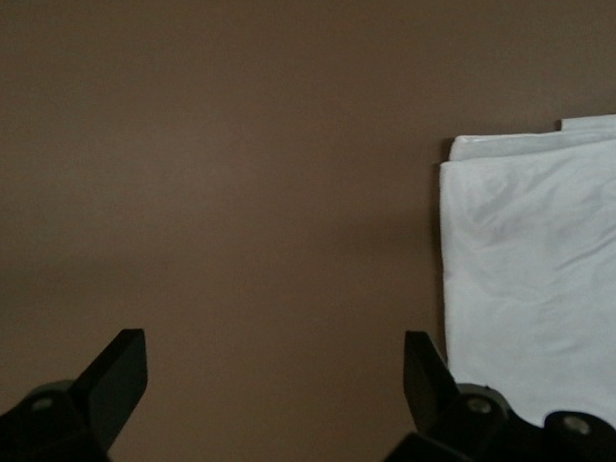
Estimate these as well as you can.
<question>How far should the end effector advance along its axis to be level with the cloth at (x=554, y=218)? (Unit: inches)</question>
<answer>11.7 in</answer>
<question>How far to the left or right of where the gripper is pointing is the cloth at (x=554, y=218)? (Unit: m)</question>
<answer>0.272 m right</answer>
